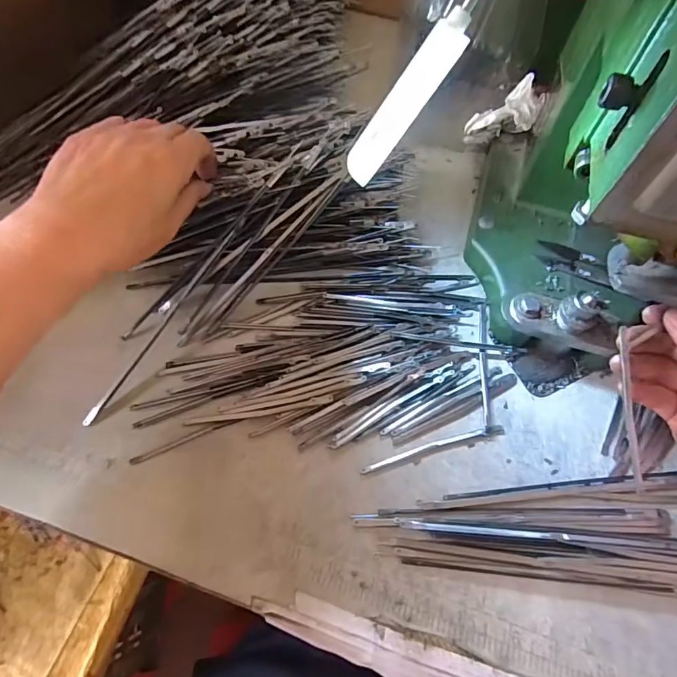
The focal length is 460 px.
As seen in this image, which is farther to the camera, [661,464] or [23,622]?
[23,622]

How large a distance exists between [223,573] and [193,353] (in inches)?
5.59

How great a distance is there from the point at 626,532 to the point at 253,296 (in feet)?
0.930

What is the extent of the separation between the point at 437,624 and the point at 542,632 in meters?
0.058

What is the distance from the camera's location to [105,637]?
1.348 ft

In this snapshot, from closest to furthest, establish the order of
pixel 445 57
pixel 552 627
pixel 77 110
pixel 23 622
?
pixel 445 57
pixel 552 627
pixel 77 110
pixel 23 622

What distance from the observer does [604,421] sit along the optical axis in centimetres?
31.0

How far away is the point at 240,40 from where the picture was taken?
40.2 centimetres

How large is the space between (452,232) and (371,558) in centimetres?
25.5

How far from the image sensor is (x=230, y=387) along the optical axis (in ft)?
1.009

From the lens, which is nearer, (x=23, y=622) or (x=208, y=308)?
(x=208, y=308)

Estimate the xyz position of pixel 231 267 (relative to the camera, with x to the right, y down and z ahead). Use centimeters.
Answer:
(-7.8, -5.2, 33.5)

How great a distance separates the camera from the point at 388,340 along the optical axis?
318 millimetres

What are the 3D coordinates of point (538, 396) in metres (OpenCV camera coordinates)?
(0.140, 0.040, 0.319)

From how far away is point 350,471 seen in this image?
289mm

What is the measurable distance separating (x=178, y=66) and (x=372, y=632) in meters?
0.446

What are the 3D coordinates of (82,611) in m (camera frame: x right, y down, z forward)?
(-0.237, 0.252, 0.432)

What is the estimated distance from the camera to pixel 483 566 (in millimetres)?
266

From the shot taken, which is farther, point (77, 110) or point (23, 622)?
point (23, 622)

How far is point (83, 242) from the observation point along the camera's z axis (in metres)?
0.239

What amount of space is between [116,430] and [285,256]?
0.538ft

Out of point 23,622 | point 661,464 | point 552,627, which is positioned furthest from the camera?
point 23,622

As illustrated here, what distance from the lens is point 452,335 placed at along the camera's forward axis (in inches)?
13.10
